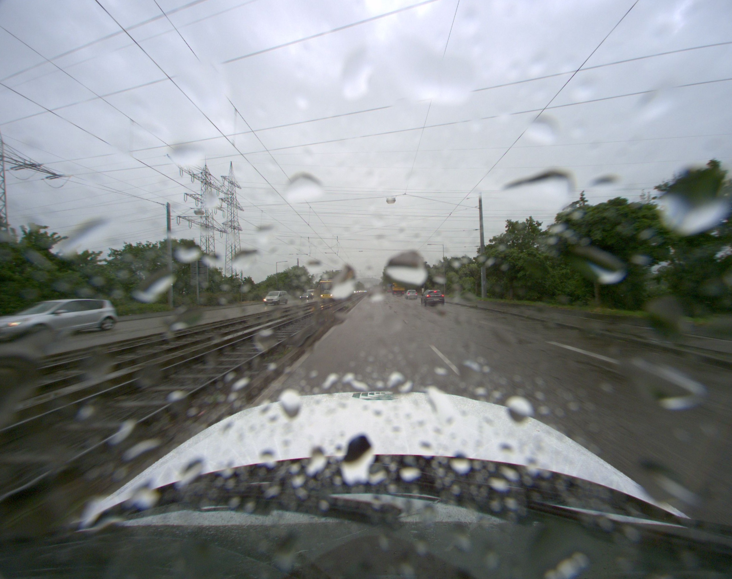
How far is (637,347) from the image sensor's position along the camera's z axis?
259 inches

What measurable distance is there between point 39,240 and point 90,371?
2729 cm

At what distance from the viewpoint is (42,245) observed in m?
22.5

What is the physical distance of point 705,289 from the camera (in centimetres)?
1412

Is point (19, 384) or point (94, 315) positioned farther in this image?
point (94, 315)

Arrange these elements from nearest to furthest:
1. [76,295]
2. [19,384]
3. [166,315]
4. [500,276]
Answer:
1. [19,384]
2. [76,295]
3. [166,315]
4. [500,276]

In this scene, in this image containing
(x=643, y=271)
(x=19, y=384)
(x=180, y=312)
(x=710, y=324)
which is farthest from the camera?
(x=180, y=312)

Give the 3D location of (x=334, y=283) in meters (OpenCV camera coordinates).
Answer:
(-5.44, -0.64, 40.93)

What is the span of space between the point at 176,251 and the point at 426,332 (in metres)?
43.1

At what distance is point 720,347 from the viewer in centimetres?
585

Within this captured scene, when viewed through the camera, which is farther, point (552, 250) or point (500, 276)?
point (500, 276)

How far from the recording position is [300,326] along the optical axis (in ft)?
42.1

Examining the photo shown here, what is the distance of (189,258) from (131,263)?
7075mm

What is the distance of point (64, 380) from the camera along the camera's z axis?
17.0 ft

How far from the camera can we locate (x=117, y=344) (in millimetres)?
8705

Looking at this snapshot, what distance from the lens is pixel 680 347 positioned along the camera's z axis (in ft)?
19.7

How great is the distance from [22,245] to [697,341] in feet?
131

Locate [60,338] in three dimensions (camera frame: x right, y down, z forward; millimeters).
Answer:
(-13182, 2130, 11635)

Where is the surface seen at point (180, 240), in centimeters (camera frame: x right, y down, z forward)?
(-3040, -744, 4370)

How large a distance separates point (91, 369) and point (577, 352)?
37.0 ft

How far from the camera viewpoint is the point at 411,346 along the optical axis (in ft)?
23.6

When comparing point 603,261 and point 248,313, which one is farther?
point 248,313

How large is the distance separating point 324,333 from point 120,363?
18.1ft
